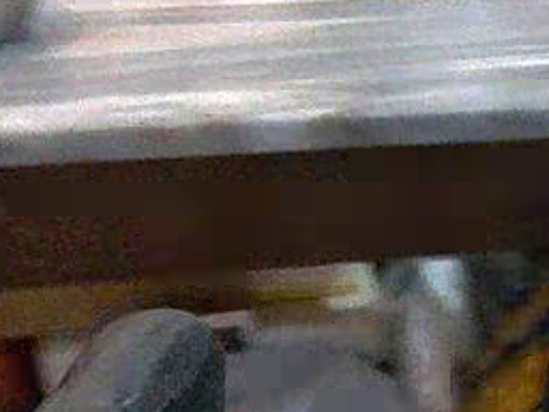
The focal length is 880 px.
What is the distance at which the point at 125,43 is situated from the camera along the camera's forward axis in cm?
50.4

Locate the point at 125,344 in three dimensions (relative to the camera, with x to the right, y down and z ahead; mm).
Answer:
(-15, 14, 90)

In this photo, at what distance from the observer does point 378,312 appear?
103.6cm

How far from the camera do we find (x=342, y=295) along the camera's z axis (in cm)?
106.2

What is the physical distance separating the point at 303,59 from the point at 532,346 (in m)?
0.52

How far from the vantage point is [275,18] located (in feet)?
1.81

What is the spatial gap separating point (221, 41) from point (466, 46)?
13.7cm

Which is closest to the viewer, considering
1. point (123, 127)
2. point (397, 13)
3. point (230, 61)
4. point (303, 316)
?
point (123, 127)

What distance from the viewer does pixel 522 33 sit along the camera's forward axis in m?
0.53

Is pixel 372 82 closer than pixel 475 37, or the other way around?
pixel 372 82

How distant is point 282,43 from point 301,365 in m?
0.52

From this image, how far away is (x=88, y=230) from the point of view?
0.43m

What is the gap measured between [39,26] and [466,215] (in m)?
0.26

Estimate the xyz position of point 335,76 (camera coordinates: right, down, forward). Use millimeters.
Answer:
(32, -64, 450)

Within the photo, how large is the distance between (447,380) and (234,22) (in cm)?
57.6

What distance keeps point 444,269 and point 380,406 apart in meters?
0.24

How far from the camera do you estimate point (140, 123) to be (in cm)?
39.8

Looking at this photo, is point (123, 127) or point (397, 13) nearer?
point (123, 127)

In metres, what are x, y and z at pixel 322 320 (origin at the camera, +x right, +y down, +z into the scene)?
(0.057, 0.135, 1.028)

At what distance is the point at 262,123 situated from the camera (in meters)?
0.40

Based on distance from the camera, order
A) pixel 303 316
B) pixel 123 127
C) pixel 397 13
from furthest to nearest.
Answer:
1. pixel 303 316
2. pixel 397 13
3. pixel 123 127

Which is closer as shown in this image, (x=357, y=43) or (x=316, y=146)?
(x=316, y=146)

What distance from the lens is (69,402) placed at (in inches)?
3.11
